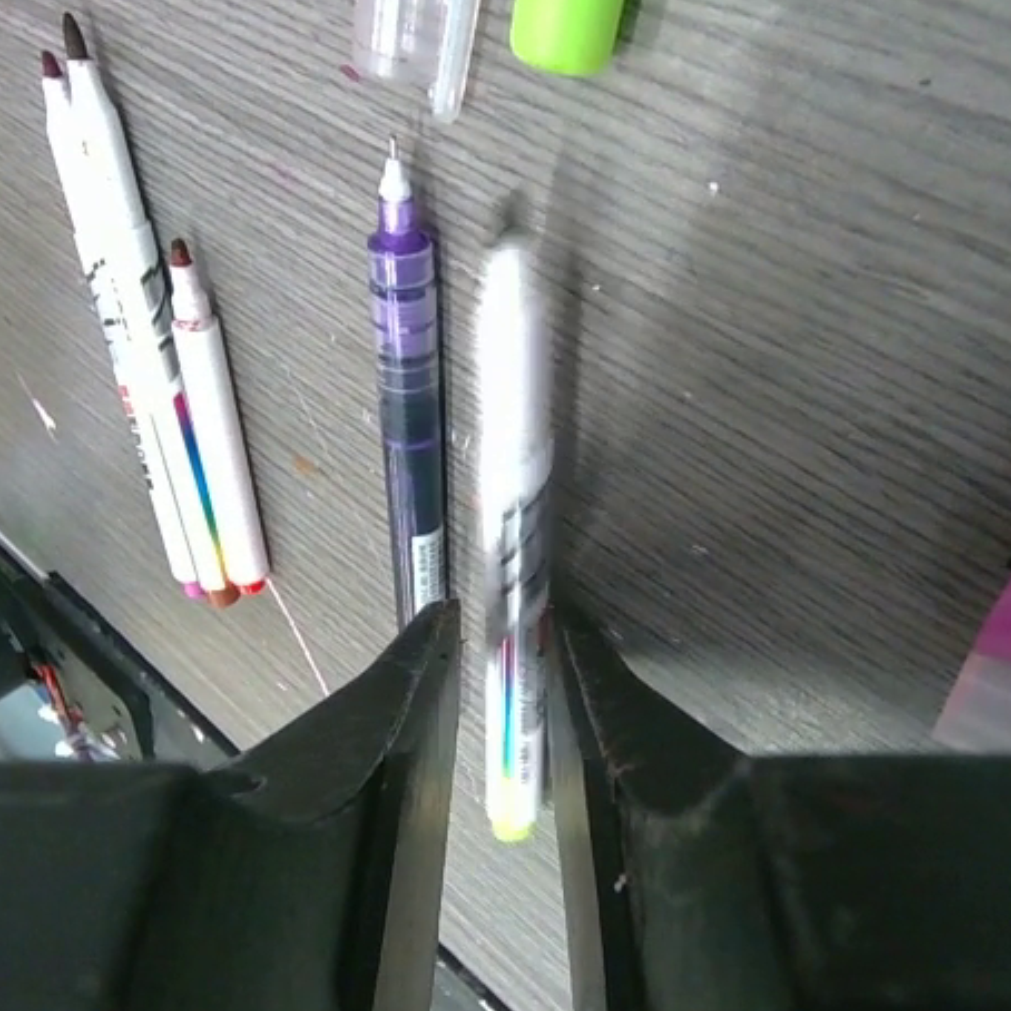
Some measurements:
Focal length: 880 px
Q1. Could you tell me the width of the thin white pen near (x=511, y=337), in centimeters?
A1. about 1.0 centimeters

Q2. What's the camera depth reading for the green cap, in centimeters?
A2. about 8.6 centimeters

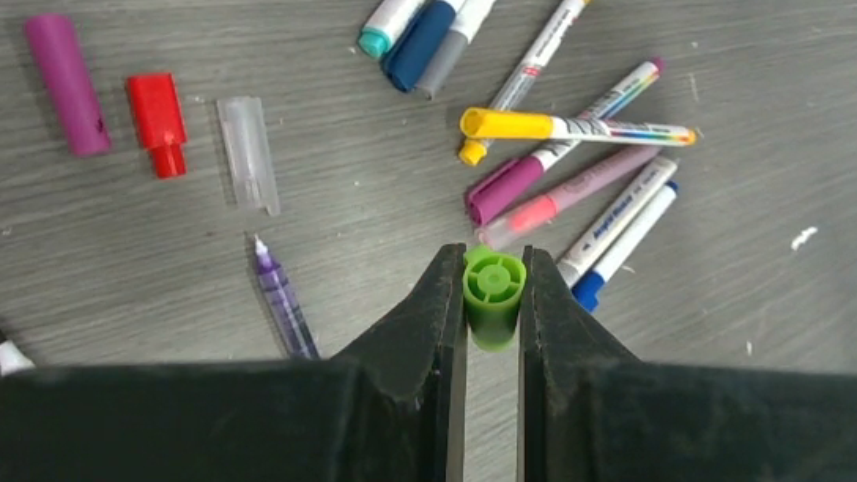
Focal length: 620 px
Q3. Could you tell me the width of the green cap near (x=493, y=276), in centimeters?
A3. about 1.0 centimeters

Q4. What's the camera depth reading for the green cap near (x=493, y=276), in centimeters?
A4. about 12.0 centimeters

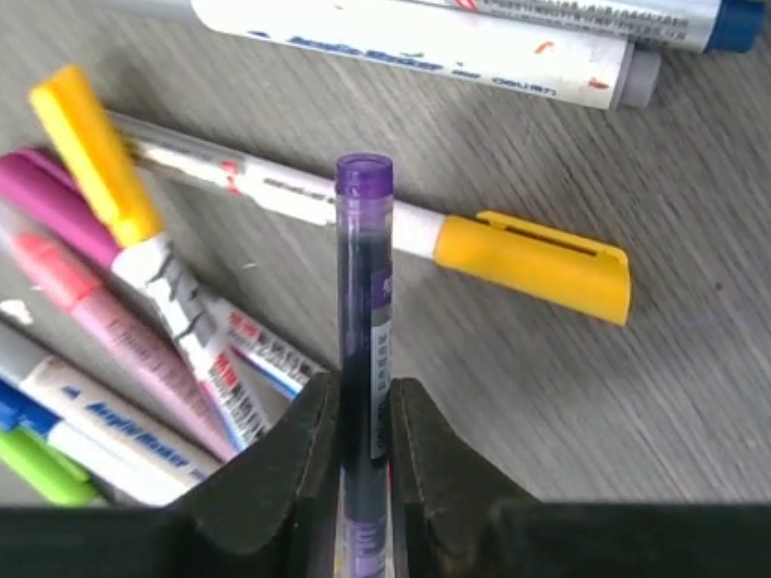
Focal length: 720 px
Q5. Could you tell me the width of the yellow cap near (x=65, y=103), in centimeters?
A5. about 1.2 centimeters

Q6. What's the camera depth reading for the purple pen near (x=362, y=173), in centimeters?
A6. about 11.9 centimeters

